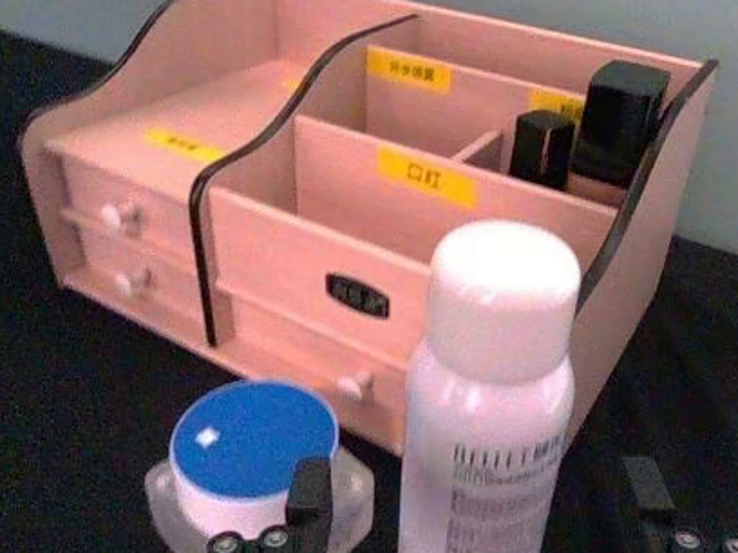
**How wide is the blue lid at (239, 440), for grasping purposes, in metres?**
about 0.05 m

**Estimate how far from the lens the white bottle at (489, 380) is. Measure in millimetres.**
about 165 mm

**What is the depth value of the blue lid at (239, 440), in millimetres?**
about 231 mm

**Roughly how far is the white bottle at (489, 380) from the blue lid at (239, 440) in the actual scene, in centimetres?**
about 11 cm

